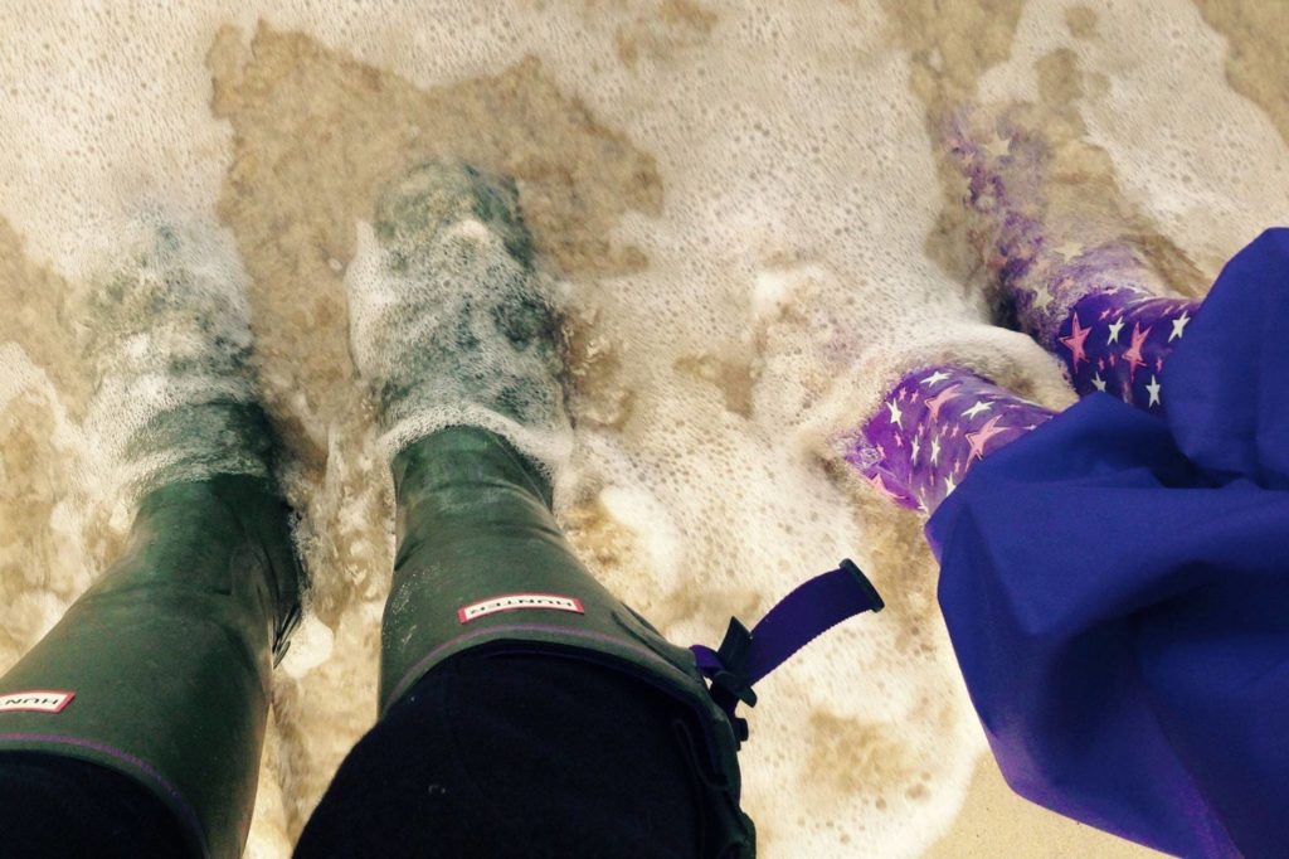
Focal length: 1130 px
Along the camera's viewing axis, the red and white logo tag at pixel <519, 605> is 0.378 metres out.
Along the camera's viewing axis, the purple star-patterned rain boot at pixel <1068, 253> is 0.605 metres out.
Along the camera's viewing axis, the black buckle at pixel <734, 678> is 0.413 metres out.
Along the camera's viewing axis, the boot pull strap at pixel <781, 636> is 0.440 metres out.
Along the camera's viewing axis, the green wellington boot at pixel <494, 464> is 0.500 metres out.
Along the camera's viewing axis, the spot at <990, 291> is 0.639 metres out.
